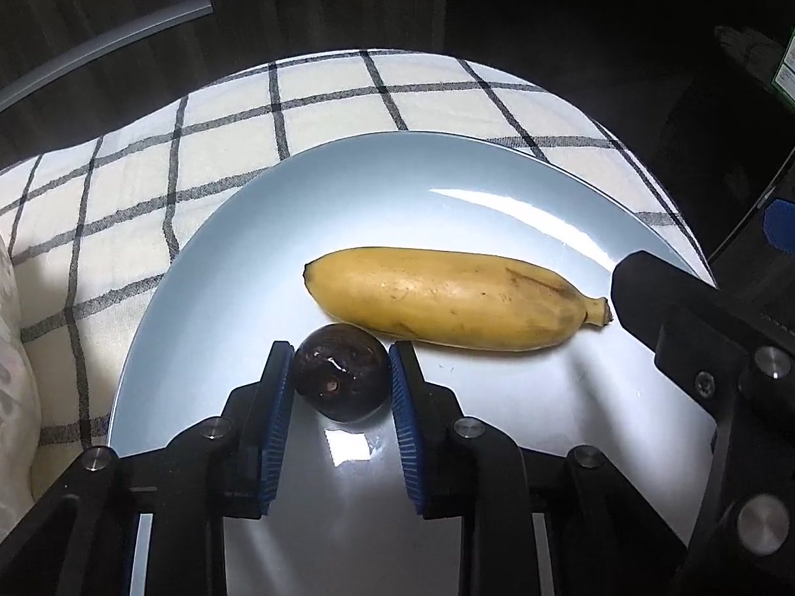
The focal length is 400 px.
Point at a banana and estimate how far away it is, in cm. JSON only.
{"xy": [471, 301], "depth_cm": 11.3}
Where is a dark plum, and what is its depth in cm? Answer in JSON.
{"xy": [340, 369], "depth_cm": 10.8}
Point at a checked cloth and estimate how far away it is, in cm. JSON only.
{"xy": [92, 221], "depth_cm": 18.8}
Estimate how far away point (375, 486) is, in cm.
10.9
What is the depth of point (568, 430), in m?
0.109
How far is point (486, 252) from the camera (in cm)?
14.9
